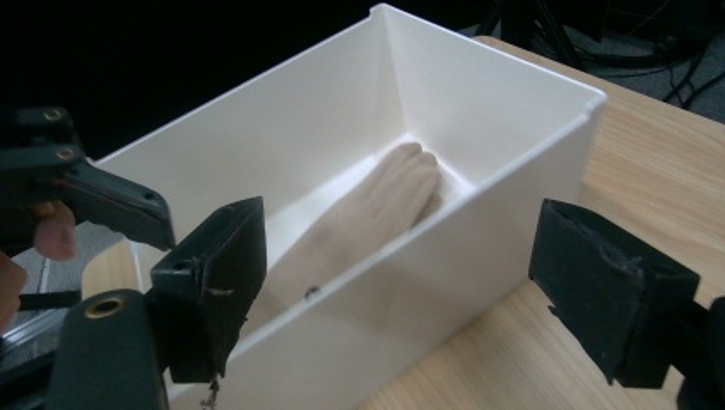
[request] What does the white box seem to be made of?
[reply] The white box seems to be made of plastic.
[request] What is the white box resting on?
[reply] A wooden table
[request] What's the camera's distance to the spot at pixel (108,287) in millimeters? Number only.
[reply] 369
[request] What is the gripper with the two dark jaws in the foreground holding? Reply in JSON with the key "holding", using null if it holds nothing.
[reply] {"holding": null}
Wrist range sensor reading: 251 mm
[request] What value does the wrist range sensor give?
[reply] The wrist range sensor reads 251 mm.
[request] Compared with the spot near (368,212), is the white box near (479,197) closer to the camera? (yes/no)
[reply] Yes
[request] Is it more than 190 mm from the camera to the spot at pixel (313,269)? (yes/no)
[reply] Yes
